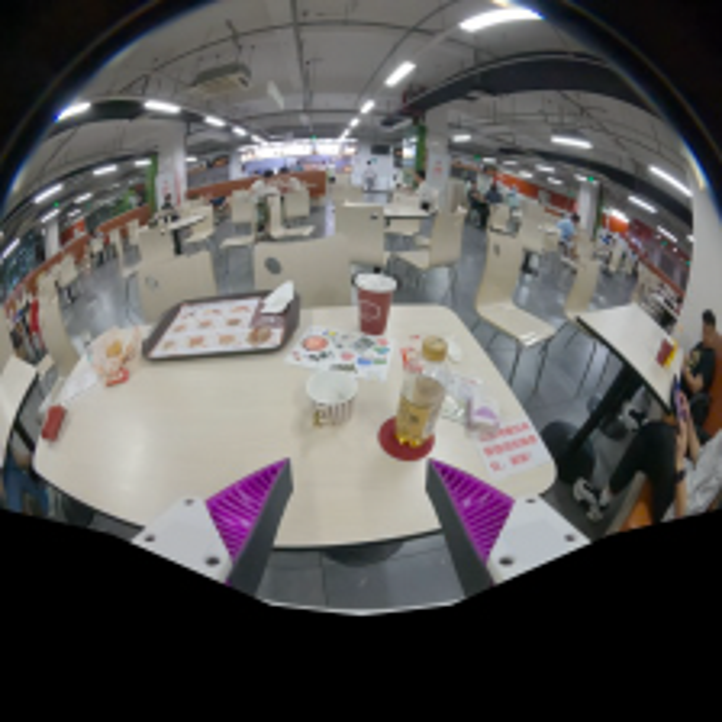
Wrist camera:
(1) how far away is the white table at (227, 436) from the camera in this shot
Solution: 41.2 cm from the camera.
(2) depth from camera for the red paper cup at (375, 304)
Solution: 60.1 cm.
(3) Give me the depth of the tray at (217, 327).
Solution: Maybe 65.5 cm.
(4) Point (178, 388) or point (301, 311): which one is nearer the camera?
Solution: I'd say point (178, 388).
